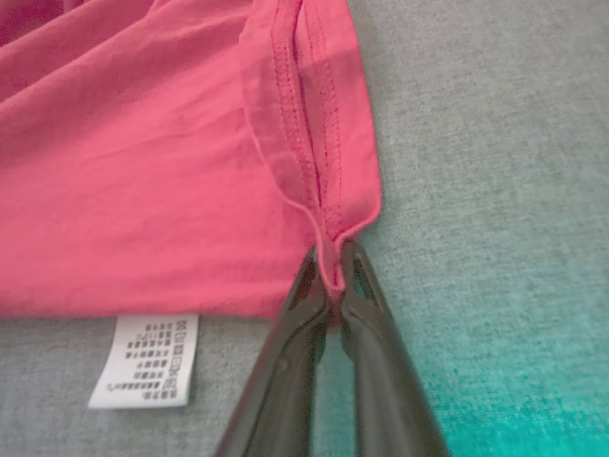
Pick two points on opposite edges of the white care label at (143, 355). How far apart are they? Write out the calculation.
True size ≈ 2.4 cm
Endpoints: (143, 316), (144, 408)
Apparent size = √((144 - 143)² + (408 - 316)²) = 92 px
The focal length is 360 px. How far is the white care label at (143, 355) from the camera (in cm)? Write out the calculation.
Depth = focal length × true size / apparent size = 360 × 2.4 / 92 = 9.4 cm
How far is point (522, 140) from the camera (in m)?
0.107
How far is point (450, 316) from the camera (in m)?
0.087
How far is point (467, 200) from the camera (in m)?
0.101
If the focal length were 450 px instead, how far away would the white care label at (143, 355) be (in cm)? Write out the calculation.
Depth = focal length × true size / apparent size = 450 × 2.4 / 92 = 11.7 cm
